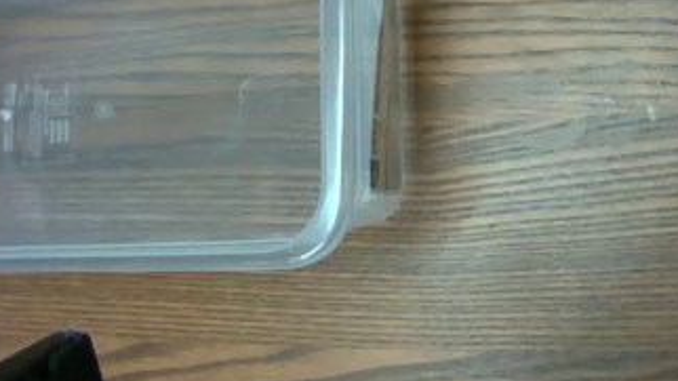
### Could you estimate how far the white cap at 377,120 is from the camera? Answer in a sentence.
I can't tell, because I don't see any white cap.

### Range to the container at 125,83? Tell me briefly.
33.9 centimeters from the camera.

